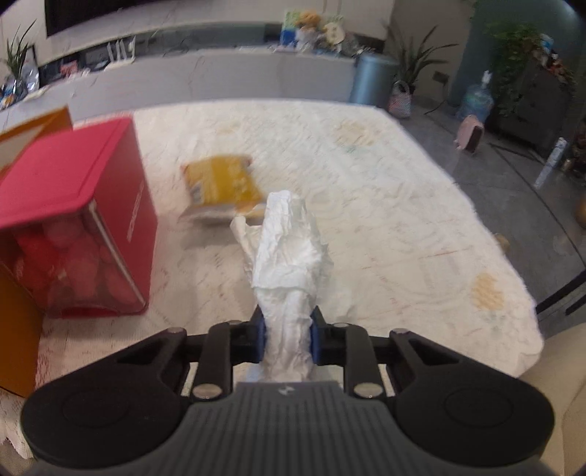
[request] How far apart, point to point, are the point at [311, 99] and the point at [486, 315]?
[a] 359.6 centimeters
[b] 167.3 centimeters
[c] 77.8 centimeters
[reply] b
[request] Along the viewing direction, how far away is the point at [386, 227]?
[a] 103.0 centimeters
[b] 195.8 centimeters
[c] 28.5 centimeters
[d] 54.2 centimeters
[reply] c
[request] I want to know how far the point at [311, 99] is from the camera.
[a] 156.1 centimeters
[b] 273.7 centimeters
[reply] a
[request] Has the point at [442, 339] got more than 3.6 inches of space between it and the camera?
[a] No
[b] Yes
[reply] b
